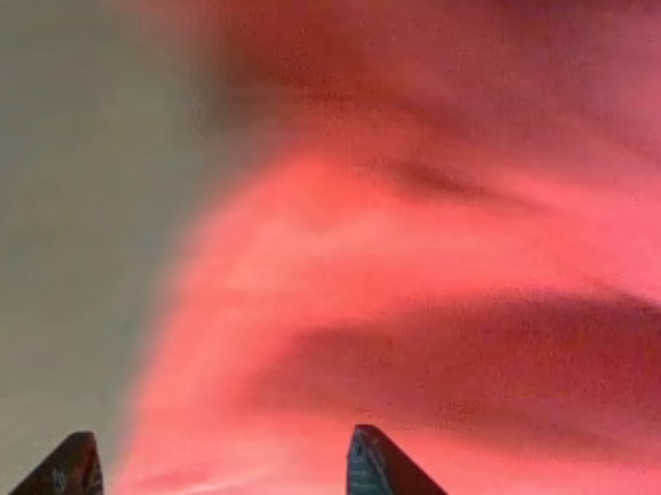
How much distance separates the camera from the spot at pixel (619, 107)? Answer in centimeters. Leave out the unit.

10.7

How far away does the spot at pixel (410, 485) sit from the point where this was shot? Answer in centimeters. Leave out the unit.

7.6

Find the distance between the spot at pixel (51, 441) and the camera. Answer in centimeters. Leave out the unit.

17.3

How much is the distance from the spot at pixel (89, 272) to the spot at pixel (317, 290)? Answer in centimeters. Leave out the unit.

5.3

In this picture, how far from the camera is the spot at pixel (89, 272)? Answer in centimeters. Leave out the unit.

14.4

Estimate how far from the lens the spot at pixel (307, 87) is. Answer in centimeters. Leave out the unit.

11.7

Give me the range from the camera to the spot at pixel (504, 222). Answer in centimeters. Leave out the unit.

12.2

